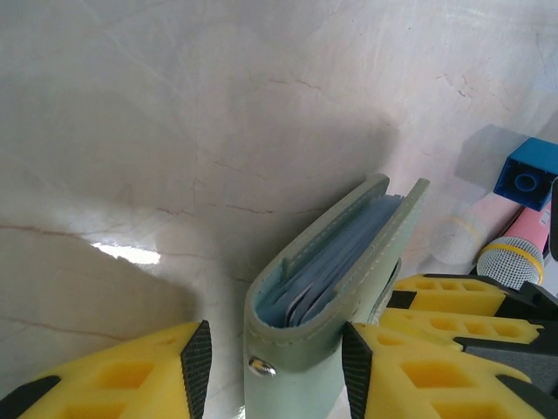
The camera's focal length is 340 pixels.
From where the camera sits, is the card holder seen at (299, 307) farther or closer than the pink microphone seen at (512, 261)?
Closer.

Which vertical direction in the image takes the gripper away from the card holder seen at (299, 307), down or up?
Down.

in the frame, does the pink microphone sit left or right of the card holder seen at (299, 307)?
Right.

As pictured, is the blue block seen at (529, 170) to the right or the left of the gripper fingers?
Right.

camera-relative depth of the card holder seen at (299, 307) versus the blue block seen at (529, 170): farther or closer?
Closer.

